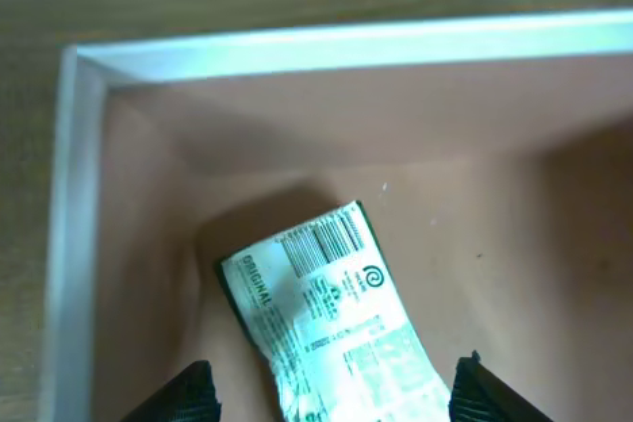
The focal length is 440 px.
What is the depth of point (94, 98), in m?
0.100
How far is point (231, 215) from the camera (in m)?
0.182
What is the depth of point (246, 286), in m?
0.146
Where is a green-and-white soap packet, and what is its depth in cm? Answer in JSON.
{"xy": [330, 337], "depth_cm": 14.5}
